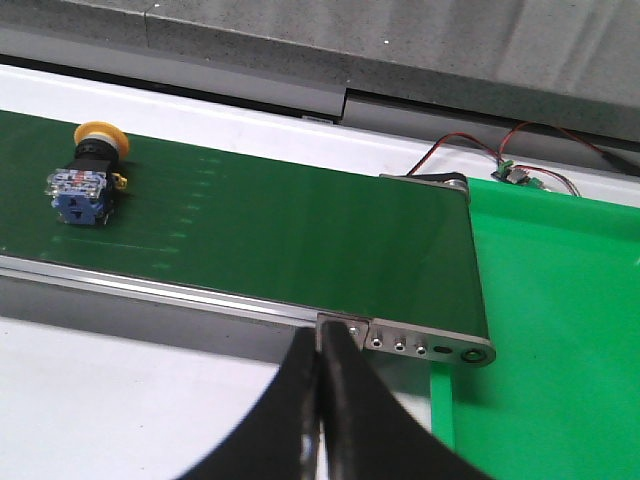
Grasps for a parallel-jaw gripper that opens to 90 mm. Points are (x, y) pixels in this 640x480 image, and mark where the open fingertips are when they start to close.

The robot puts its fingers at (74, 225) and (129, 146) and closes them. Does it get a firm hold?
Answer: Yes

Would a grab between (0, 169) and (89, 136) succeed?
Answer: No

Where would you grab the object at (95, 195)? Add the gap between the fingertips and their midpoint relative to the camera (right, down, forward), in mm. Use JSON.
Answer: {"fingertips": [[36, 183], [160, 183]], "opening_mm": 81, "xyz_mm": [-153, -32, 350]}

